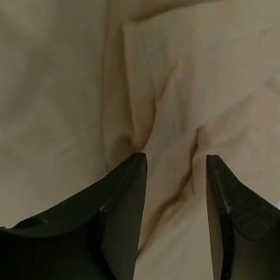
Is the separation between the tan t-shirt at x=219, y=42 and the tool tip below 4.4 cm?
Options: Yes | No
No
